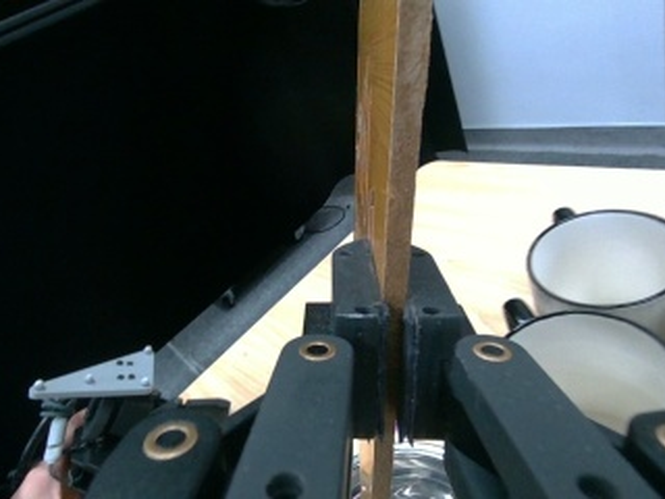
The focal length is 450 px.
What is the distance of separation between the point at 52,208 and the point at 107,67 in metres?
0.36

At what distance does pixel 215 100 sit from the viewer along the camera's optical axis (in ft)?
4.21

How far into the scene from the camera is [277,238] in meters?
1.55

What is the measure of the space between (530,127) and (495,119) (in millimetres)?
136

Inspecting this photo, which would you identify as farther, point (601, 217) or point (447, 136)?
point (447, 136)

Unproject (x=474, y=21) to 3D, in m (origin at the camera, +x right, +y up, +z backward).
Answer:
(0.487, 0.777, -1.524)

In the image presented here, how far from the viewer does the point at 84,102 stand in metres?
1.06

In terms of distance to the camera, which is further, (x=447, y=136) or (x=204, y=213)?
(x=447, y=136)

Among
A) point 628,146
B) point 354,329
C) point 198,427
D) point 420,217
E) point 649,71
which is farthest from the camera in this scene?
point 628,146

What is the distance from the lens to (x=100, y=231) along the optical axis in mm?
1151

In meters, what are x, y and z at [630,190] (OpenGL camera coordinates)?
(0.293, 0.058, -0.435)

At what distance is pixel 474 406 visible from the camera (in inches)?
2.57

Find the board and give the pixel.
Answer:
(391, 134)

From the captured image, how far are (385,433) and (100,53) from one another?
4.018 ft

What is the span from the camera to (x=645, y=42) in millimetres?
1253

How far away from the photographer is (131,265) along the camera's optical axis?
122.6cm

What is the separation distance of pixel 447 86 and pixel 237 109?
26.83 inches

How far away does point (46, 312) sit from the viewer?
1111mm
